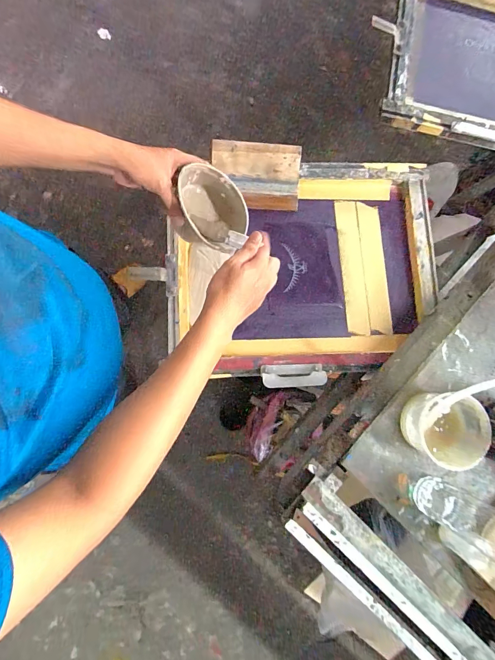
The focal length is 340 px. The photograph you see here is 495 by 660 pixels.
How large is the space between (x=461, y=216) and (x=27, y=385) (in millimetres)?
1441

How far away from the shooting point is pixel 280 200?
712mm

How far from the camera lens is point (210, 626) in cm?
123.9

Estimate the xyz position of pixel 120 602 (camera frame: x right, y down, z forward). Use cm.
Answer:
(-45.5, 97.4, 122.8)

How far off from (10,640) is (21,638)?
0.03 metres

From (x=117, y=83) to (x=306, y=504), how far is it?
5.974ft

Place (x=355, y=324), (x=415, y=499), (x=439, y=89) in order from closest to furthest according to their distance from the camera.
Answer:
(x=415, y=499) → (x=355, y=324) → (x=439, y=89)

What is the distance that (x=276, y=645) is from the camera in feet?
4.03

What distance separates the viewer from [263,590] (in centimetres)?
127.1

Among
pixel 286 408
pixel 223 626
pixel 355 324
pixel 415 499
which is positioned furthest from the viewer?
pixel 223 626

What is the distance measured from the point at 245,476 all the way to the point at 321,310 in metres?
0.85

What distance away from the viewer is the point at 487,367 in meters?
0.61

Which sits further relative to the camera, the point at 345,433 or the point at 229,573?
the point at 229,573

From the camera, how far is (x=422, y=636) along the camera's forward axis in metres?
0.53

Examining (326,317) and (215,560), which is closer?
(326,317)

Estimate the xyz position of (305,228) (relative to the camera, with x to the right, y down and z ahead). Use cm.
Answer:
(12.0, -21.2, 71.6)

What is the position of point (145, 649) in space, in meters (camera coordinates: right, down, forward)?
(-0.359, 1.128, 1.211)

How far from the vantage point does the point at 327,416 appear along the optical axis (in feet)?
2.16

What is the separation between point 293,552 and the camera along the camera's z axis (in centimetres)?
129.0

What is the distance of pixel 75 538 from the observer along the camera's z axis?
0.920 ft

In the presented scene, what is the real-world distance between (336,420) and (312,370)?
0.329 feet

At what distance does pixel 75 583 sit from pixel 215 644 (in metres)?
0.55

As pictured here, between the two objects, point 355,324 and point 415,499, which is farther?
point 355,324
